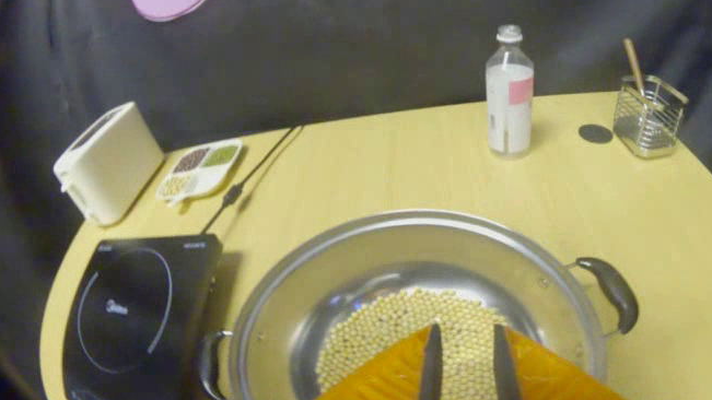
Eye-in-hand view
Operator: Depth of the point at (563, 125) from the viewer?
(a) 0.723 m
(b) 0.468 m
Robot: (b)
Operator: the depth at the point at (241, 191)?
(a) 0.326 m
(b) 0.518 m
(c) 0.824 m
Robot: (b)
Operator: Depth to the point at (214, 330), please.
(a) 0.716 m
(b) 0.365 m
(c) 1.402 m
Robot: (b)
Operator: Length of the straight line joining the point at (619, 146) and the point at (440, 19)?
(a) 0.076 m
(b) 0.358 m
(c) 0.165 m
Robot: (b)
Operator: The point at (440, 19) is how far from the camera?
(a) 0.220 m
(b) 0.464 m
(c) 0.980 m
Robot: (b)
